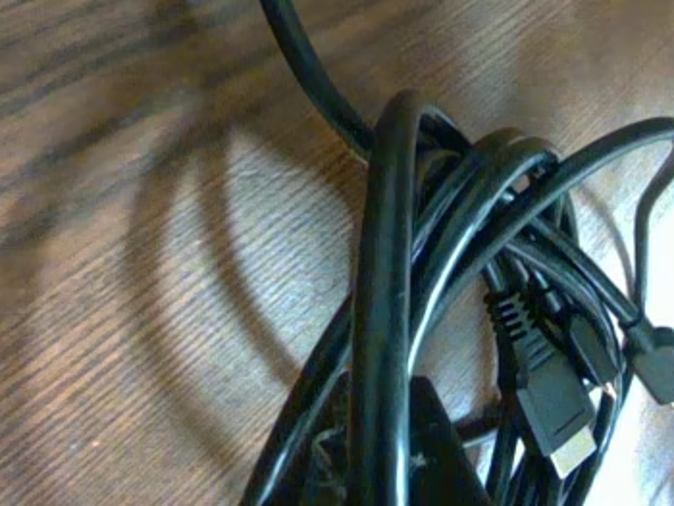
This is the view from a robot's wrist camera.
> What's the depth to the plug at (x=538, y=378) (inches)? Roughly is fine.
6 inches
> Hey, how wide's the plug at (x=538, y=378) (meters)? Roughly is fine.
0.02 meters
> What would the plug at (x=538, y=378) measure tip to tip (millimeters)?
48 millimeters
